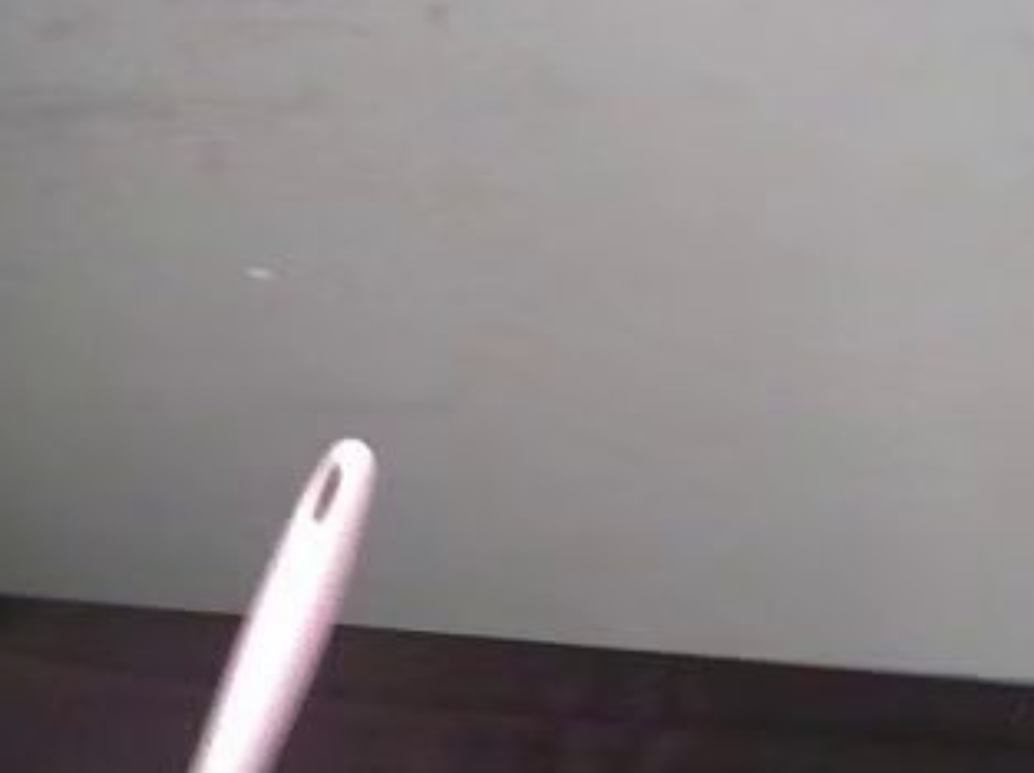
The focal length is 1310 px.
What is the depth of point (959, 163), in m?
0.629
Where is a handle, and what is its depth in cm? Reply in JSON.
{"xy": [295, 606], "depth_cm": 22.3}
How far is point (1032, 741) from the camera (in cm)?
38.2
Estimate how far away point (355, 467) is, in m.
0.226
